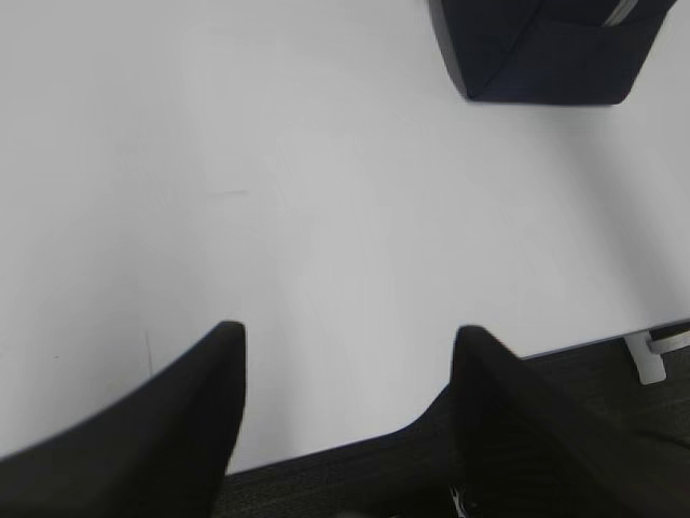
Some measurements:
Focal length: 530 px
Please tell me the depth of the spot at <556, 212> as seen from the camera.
15.4 inches
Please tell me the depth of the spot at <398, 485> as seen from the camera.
37.3 inches
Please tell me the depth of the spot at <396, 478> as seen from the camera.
37.5 inches
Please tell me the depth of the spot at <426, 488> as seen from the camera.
37.4 inches
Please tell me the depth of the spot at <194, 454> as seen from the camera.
3.3 inches
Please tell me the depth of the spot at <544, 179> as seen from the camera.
15.9 inches
